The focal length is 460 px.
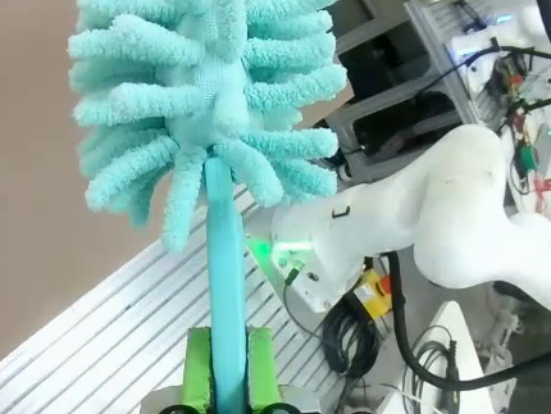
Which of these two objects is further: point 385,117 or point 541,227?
point 385,117

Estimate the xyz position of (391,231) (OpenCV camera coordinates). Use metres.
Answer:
(0.168, 0.034, 0.659)

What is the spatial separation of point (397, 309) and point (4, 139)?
597mm

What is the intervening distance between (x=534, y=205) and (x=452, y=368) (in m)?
0.916

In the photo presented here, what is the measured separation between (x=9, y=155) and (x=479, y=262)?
1.805ft

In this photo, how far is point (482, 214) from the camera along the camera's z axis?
545 mm

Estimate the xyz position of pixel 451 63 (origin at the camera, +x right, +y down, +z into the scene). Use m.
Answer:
(0.620, -0.505, 1.502)

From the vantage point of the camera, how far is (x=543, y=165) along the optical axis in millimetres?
1713

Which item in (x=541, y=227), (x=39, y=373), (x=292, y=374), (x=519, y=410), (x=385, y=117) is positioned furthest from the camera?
(x=519, y=410)

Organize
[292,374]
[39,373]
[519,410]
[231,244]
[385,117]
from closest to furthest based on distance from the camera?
1. [231,244]
2. [39,373]
3. [292,374]
4. [385,117]
5. [519,410]

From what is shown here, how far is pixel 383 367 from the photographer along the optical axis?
91.6 centimetres

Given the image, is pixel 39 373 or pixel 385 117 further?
pixel 385 117

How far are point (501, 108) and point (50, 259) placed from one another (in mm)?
1742

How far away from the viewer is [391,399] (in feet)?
2.728

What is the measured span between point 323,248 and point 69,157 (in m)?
0.426

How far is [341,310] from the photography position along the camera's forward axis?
0.892 meters

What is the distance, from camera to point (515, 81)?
5.854 ft

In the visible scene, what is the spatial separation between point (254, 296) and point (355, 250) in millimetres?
190

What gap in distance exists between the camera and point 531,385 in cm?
255.9

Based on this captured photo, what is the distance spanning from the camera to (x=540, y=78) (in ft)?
6.499

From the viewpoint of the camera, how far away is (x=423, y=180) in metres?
0.641

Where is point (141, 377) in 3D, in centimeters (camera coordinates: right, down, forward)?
(-19.3, 24.7, 62.4)

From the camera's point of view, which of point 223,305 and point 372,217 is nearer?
point 223,305
